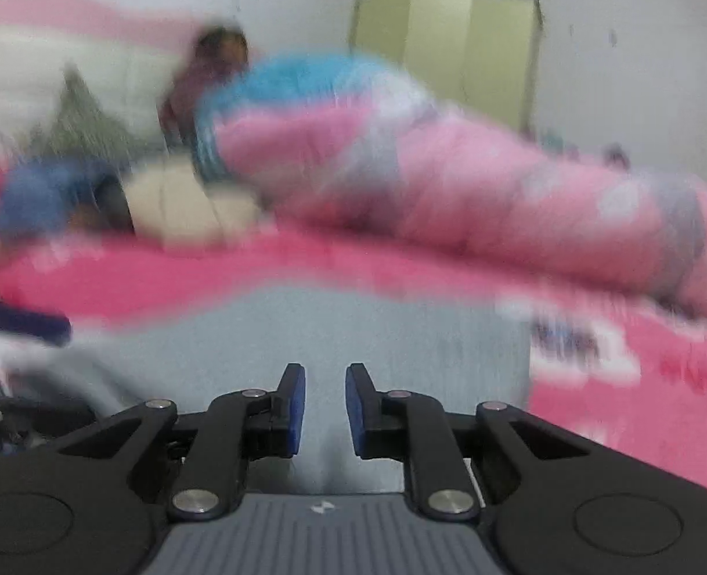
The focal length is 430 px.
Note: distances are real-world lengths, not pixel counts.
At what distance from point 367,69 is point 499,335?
35.75 inches

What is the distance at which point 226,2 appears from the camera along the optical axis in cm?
144.6

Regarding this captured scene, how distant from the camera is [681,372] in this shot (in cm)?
44.5

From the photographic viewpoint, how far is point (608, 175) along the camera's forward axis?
71.6 centimetres

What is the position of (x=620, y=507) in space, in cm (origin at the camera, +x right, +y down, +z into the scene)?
(4.0, 3.3, 5.0)

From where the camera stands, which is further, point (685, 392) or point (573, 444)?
point (685, 392)

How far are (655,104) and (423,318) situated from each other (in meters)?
2.622

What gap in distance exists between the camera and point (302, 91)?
0.911 m

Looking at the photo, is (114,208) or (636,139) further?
(636,139)

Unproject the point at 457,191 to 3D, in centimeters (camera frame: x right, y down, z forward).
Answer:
(17.6, -16.0, 70.6)

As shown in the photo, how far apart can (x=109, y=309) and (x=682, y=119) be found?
2811 millimetres

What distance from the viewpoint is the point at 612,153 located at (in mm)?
2133

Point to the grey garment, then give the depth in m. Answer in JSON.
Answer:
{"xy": [374, 331], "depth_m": 0.270}

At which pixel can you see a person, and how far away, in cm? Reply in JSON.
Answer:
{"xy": [211, 70], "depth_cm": 121.6}

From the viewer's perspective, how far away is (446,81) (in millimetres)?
2118

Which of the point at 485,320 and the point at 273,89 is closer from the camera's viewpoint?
the point at 485,320

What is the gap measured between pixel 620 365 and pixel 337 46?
90.74 inches

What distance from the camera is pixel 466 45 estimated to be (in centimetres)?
202.9

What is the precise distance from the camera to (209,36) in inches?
50.58
